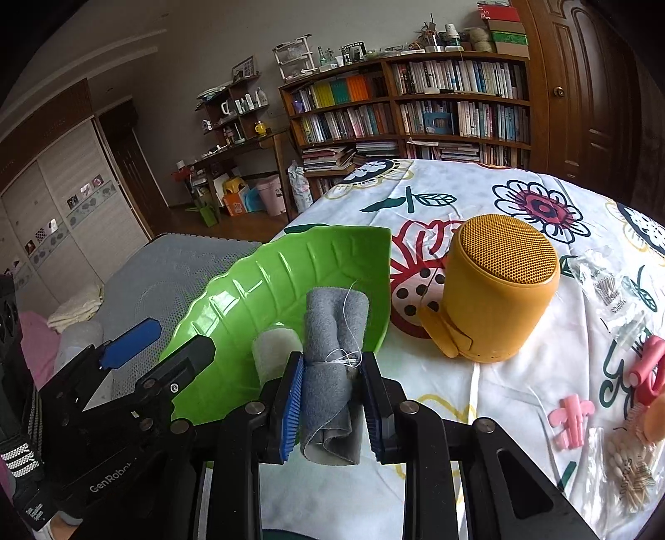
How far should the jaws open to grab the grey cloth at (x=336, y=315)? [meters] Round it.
0.02 m
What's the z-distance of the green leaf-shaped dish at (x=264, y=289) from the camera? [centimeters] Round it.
25 cm
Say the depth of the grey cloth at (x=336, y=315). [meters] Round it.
0.12 m
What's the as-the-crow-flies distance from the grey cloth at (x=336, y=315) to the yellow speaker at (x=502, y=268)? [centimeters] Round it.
9 cm
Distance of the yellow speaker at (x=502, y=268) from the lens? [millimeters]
105 mm
